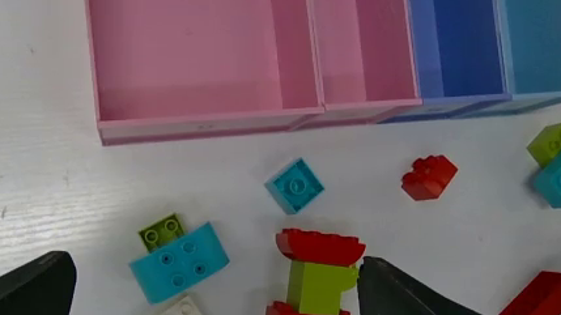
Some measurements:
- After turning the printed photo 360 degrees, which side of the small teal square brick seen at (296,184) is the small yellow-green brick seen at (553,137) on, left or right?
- Right
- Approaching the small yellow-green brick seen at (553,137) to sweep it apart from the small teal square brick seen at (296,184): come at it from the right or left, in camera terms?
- Left
